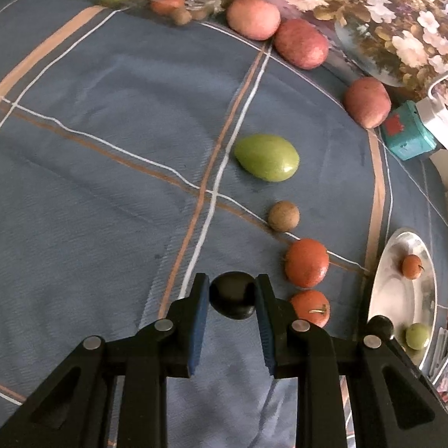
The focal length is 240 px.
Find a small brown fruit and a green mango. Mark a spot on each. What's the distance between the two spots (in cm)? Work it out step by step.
Small brown fruit: pixel (282, 216), depth ≈ 18.1 cm
Green mango: pixel (267, 157), depth ≈ 17.5 cm
Gap across the image ≈ 4.7 cm
Depth gap = 18.1 - 17.5 = 0.6 cm
Straight-line distance = √(gap across the image² + depth gap²) = √(4.7² + 0.6²) = 4.7 cm
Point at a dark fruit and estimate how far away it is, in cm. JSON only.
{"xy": [233, 298], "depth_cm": 11.4}
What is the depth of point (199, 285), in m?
0.10
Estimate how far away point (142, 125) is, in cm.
16.7
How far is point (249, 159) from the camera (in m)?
0.18
